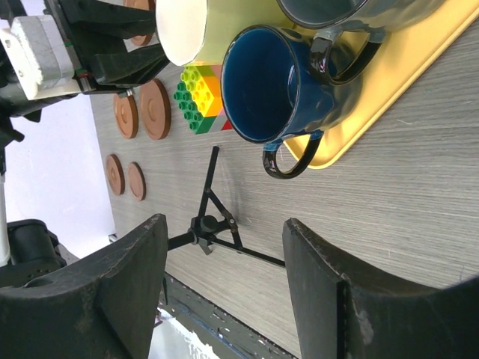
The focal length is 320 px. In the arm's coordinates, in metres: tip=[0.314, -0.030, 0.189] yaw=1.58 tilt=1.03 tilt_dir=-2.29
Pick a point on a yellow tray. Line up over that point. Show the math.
Yellow tray: at (414, 45)
Where the gripper would land: (402, 168)
Error right in the image ≈ -0.001 m
Error up in the image ≈ 0.093 m
Image right, in the arm's axes = (cos(yaw), sin(yaw)) = (cos(1.58), sin(1.58)) = (-0.009, 1.000)
Image up, in the arm's axes = (-sin(yaw), cos(yaw)) = (-1.000, -0.009)
Move = error right × image right + error up × image up = -0.001 × (-0.009, 1.000) + 0.093 × (-1.000, -0.009) = (-0.093, -0.002) m
New position = tip + move = (0.314, -0.030) + (-0.093, -0.002) = (0.221, -0.032) m
Distance to move = √((-0.093)² + (-0.002)²) = 0.093 m
Lined up before the move (within 0.02 m)? 0.093 ≥ 0.02, so no
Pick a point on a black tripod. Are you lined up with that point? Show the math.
Black tripod: at (207, 227)
Where the gripper would land: (402, 168)
Error right in the image ≈ -0.201 m
Error up in the image ≈ -0.103 m
Image right, in the arm's axes = (cos(yaw), sin(yaw)) = (cos(1.58), sin(1.58)) = (-0.009, 1.000)
Image up, in the arm's axes = (-sin(yaw), cos(yaw)) = (-1.000, -0.009)
Move = error right × image right + error up × image up = -0.201 × (-0.009, 1.000) + (-0.103) × (-1.000, -0.009) = (0.105, -0.200) m
New position = tip + move = (0.314, -0.030) + (0.105, -0.200) = (0.419, -0.230) m
Distance to move = √(0.105² + (-0.200)²) = 0.226 m
Lined up (within 0.02 m)? 0.226 ≥ 0.02, so no
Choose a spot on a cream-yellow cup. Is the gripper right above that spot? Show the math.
Cream-yellow cup: at (198, 24)
Where the gripper would land: (402, 168)
Error right in the image ≈ -0.115 m
Error up in the image ≈ 0.110 m
Image right, in the arm's axes = (cos(yaw), sin(yaw)) = (cos(1.58), sin(1.58)) = (-0.009, 1.000)
Image up, in the arm's axes = (-sin(yaw), cos(yaw)) = (-1.000, -0.009)
Move = error right × image right + error up × image up = -0.115 × (-0.009, 1.000) + 0.110 × (-1.000, -0.009) = (-0.109, -0.116) m
New position = tip + move = (0.314, -0.030) + (-0.109, -0.116) = (0.205, -0.146) m
Distance to move = √((-0.109)² + (-0.116)²) = 0.159 m
Lined up (within 0.02 m)? 0.159 ≥ 0.02, so no
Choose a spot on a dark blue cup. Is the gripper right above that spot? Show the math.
Dark blue cup: at (282, 105)
Where the gripper would land: (402, 168)
Error right in the image ≈ -0.107 m
Error up in the image ≈ 0.048 m
Image right, in the arm's axes = (cos(yaw), sin(yaw)) = (cos(1.58), sin(1.58)) = (-0.009, 1.000)
Image up, in the arm's axes = (-sin(yaw), cos(yaw)) = (-1.000, -0.009)
Move = error right × image right + error up × image up = -0.107 × (-0.009, 1.000) + 0.048 × (-1.000, -0.009) = (-0.047, -0.107) m
New position = tip + move = (0.314, -0.030) + (-0.047, -0.107) = (0.267, -0.137) m
Distance to move = √((-0.047)² + (-0.107)²) = 0.117 m
Lined up (within 0.02 m)? 0.117 ≥ 0.02, so no
